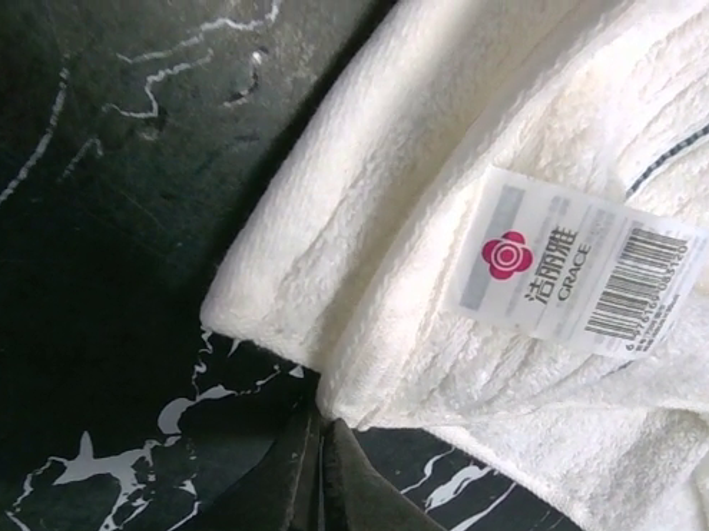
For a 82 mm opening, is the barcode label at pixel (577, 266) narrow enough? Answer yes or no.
yes
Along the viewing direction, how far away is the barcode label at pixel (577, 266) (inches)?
5.6 in from the camera.
